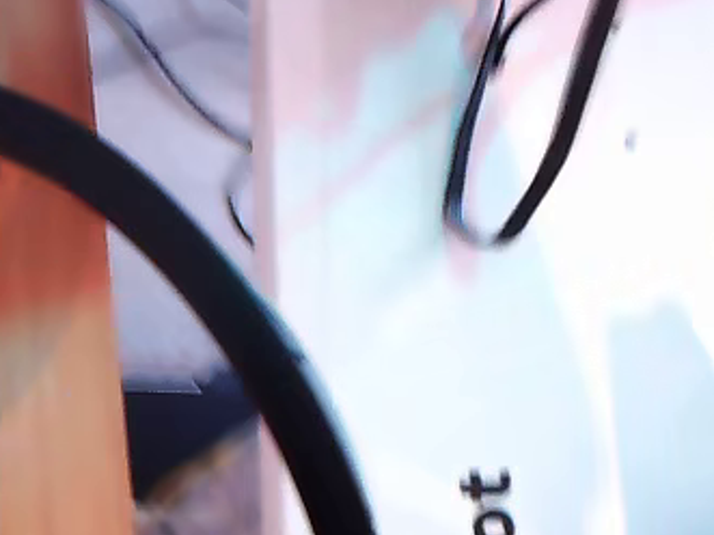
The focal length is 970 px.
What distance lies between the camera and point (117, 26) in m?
1.208

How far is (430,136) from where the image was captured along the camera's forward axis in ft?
1.202

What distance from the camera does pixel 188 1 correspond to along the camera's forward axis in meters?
1.265

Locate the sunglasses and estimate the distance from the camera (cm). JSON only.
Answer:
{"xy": [128, 188], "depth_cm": 9.8}

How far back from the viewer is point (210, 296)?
9.7 cm

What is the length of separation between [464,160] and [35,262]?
0.160 meters

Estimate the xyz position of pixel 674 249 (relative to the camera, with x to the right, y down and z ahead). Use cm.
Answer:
(12.7, -0.7, 40.6)

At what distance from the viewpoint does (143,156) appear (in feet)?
3.816

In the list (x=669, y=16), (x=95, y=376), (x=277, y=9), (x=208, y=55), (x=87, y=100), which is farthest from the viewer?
(x=208, y=55)

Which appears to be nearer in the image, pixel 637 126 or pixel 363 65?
pixel 363 65

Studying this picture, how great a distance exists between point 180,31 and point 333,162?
3.150 feet

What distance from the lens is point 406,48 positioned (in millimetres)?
374

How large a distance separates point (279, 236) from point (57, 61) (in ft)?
0.296

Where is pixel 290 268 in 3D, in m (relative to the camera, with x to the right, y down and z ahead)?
(-0.022, 0.000, 0.323)

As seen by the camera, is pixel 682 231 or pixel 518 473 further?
pixel 682 231

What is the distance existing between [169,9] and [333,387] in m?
1.024

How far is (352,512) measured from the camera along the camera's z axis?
0.096 m

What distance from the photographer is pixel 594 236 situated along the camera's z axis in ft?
1.275
